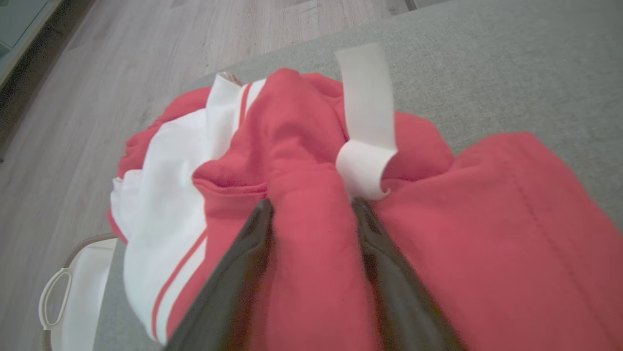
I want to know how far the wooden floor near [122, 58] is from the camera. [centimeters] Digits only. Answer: 105.1
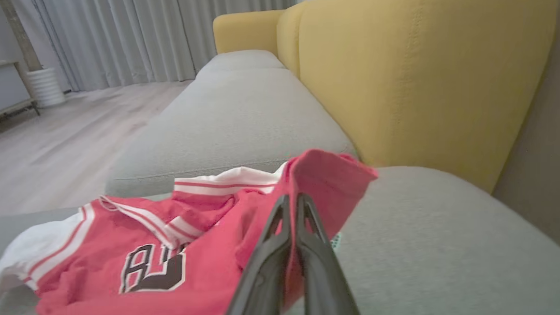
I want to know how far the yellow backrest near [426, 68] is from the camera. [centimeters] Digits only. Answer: 42.7
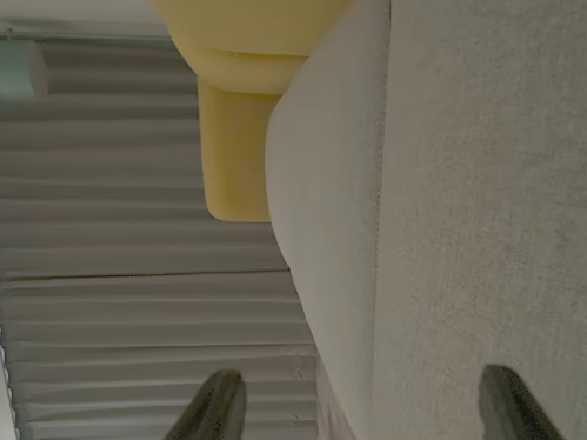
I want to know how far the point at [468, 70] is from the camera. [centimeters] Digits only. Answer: 23.6
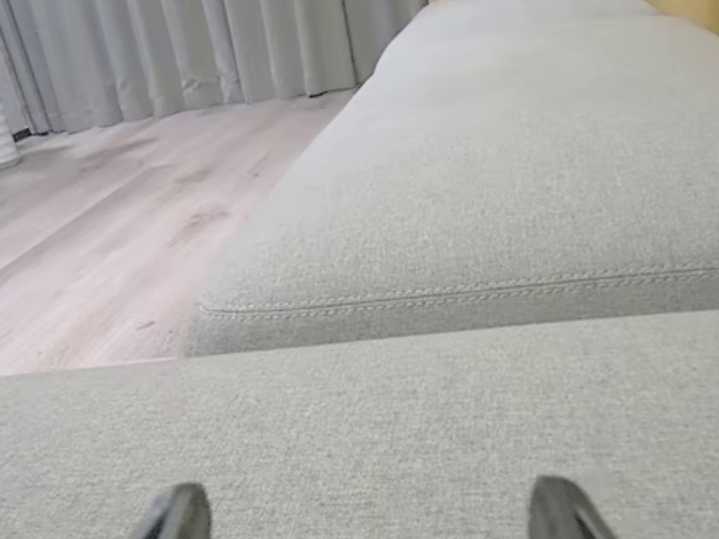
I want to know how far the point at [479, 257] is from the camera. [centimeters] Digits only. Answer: 52.4
